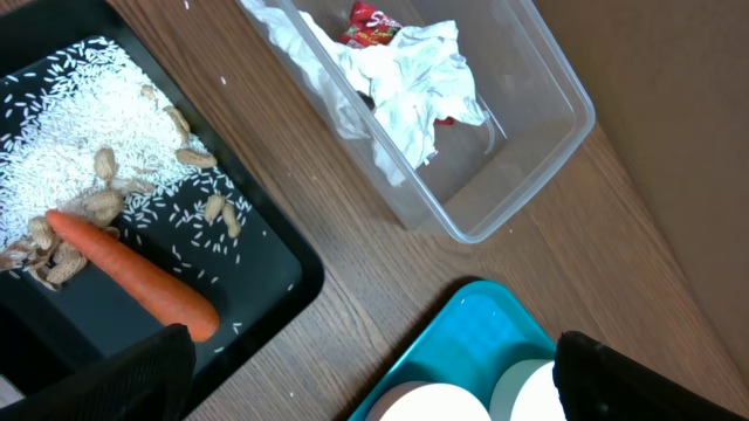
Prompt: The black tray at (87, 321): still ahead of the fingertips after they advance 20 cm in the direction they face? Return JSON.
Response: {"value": false}

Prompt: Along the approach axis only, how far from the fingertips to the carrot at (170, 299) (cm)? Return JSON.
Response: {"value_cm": 13.9}

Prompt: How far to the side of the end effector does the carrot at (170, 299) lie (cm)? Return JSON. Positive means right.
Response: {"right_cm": -14.3}

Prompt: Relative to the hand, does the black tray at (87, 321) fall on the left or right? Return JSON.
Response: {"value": "left"}

